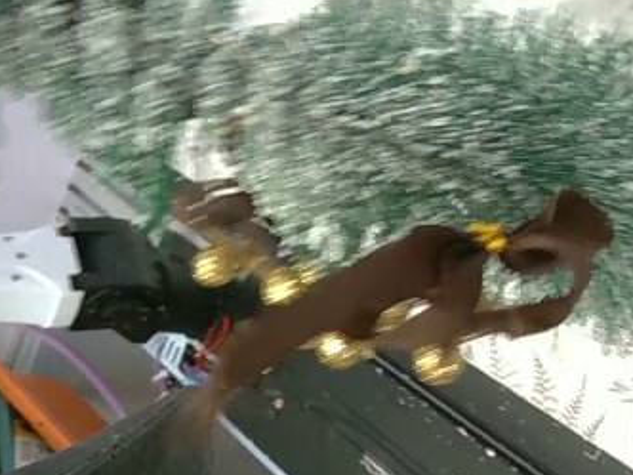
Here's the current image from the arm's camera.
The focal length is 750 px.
The brown bow near (435, 264) — how far ahead of the fingertips along the approach axis (centimeters)? Format: JSON Answer: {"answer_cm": 4.6}
how much to nudge the hand left or right for the brown bow near (435, 264)
(in centimeters) Format: JSON Count left as positive. Answer: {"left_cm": -0.4}
